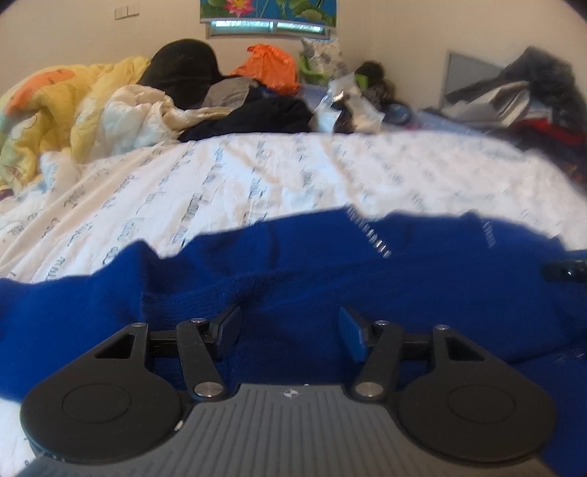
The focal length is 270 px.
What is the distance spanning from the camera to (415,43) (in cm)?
174.4

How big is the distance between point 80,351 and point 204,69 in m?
0.790

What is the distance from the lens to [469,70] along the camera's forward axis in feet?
4.755

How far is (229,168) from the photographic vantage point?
36.2 centimetres

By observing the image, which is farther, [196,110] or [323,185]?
[196,110]

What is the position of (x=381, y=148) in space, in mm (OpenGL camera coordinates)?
(167, 174, -451)

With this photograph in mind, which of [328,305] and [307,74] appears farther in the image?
[307,74]

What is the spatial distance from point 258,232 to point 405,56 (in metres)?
2.640

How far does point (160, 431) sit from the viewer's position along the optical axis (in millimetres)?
42

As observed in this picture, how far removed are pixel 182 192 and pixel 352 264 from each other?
22.3cm

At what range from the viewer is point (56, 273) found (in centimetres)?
19.2

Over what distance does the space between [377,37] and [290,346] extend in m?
2.952

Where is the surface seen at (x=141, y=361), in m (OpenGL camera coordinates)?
(-0.043, -0.034, -0.066)

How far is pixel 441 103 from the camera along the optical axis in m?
1.775

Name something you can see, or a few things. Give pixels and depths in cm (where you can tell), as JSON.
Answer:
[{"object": "deep blue knitted garment", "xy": [294, 264], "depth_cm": 20.8}, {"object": "orange bag", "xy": [272, 70], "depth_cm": 111.3}, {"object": "yellow quilt", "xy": [55, 106]}]

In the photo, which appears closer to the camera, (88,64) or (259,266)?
(259,266)

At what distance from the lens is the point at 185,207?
28.3cm

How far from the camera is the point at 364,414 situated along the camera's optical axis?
50mm
